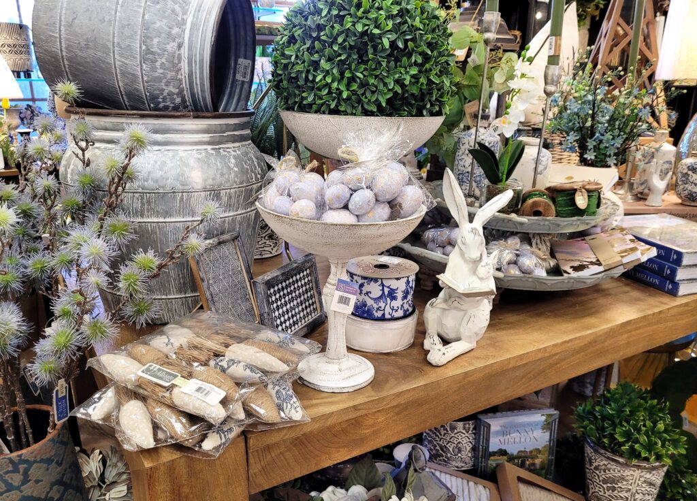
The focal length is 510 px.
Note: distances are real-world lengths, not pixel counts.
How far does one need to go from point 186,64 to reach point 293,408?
59cm

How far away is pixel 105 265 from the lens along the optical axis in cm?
65

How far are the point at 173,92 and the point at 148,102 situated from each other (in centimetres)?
5

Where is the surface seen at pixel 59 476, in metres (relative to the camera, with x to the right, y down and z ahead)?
(-0.39, 0.31, 0.70)

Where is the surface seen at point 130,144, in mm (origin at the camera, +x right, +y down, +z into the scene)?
(-297, -144, 694)

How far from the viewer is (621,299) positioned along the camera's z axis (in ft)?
3.80

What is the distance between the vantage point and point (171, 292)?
0.93 metres

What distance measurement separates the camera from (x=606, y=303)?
44.4 inches

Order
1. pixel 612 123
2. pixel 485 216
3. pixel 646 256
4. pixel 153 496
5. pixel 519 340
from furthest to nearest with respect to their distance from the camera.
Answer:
pixel 612 123 > pixel 646 256 > pixel 519 340 > pixel 485 216 > pixel 153 496

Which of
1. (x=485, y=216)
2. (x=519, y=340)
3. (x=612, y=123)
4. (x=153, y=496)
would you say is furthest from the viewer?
(x=612, y=123)

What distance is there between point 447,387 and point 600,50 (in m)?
2.49

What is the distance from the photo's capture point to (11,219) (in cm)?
60

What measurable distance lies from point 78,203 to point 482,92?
30.5 inches

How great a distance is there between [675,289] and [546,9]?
3.03m

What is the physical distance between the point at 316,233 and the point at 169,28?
456mm

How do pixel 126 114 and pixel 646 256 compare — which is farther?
pixel 646 256

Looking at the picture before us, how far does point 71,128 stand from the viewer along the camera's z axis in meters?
0.89

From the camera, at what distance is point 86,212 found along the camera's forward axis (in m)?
0.82

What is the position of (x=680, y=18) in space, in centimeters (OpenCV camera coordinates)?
(139, -97, 214)

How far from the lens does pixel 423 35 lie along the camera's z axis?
0.91 m

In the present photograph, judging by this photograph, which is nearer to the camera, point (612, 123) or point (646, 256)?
point (646, 256)

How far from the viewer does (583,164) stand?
174 centimetres

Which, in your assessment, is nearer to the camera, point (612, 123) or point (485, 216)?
point (485, 216)
